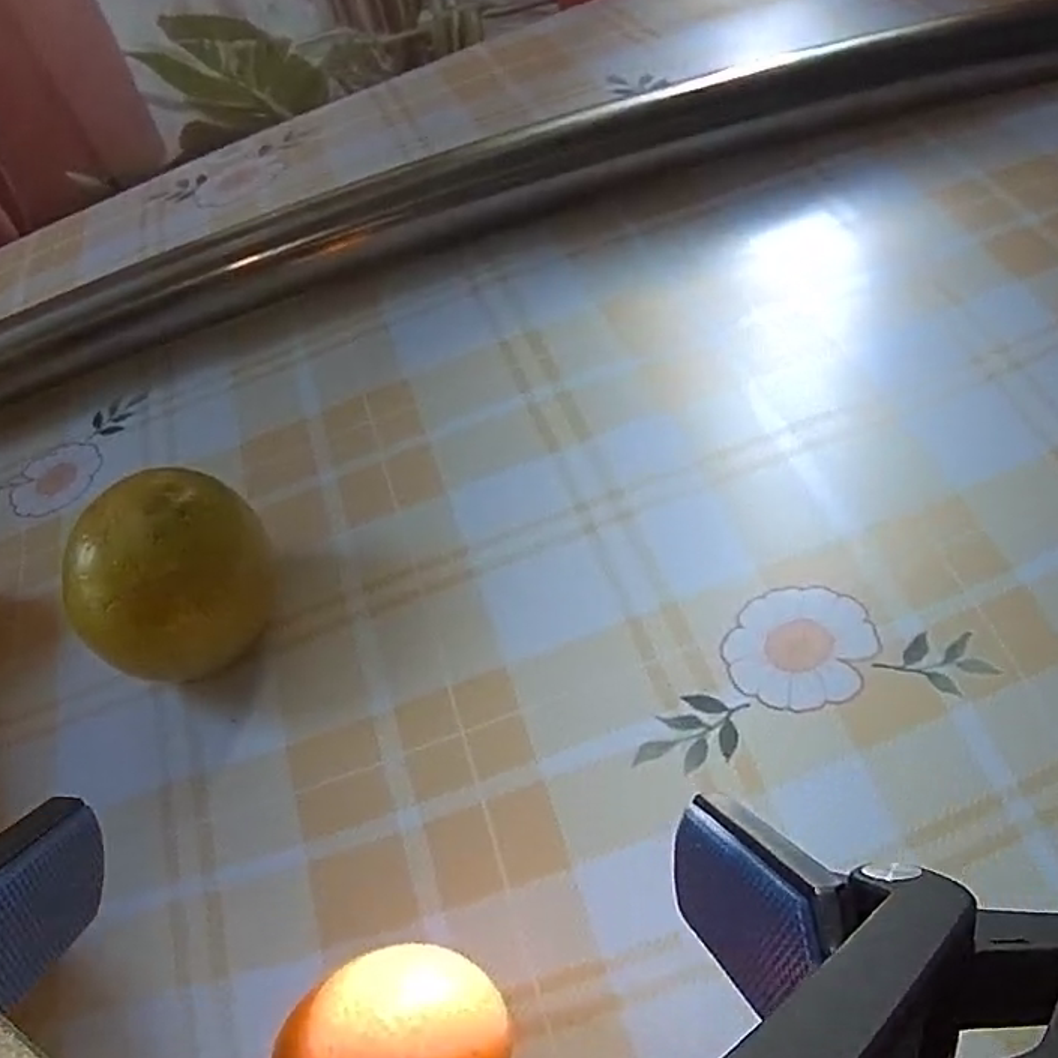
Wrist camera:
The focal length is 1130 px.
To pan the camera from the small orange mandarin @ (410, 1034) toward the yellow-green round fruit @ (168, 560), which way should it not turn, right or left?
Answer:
right
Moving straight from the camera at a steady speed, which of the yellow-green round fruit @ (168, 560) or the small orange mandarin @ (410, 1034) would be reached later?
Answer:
the yellow-green round fruit
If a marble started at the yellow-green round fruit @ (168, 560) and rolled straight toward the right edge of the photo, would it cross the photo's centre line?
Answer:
yes
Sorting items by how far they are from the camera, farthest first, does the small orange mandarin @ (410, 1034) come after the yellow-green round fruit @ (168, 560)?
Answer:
yes
